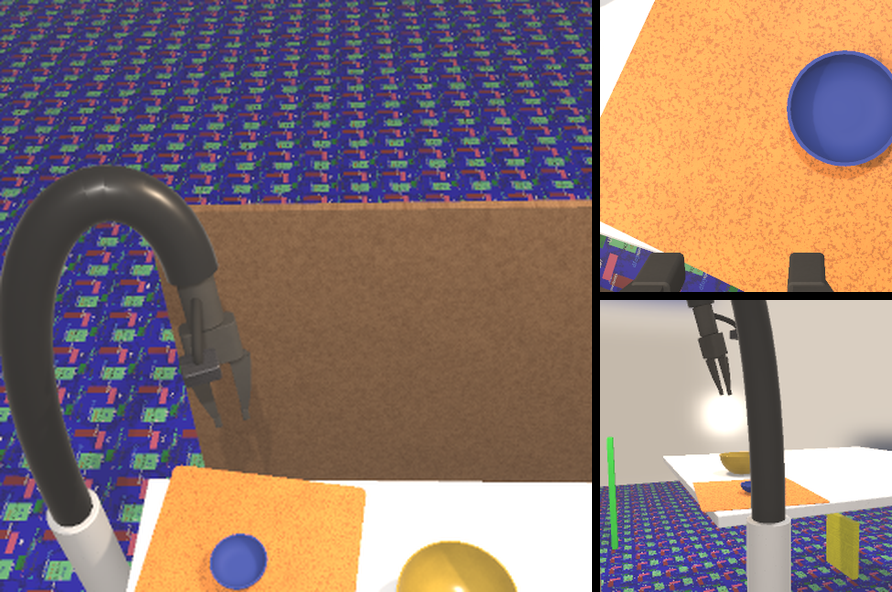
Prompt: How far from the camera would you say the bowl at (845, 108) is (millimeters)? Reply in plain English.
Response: The bowl at (845, 108) is at a depth of 420 mm.

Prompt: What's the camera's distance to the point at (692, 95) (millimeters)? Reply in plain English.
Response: The point at (692, 95) is at a depth of 448 mm.

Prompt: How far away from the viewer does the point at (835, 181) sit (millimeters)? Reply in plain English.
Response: From the lens, the point at (835, 181) is about 422 mm away.

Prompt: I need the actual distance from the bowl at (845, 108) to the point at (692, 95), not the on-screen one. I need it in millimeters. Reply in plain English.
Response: The segment joining the bowl at (845, 108) and the point at (692, 95) has a length of 131 mm.

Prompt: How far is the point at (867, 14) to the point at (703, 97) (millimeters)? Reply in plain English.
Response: distance from the point at (867, 14) to the point at (703, 97) is roughly 156 mm

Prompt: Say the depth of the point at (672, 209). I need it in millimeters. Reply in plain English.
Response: The depth of the point at (672, 209) is 446 mm.

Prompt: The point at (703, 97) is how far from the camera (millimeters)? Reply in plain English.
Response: From the look of it, the point at (703, 97) is 446 mm from the camera.

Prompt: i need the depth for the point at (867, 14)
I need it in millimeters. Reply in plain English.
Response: The depth at the point at (867, 14) is 425 mm.

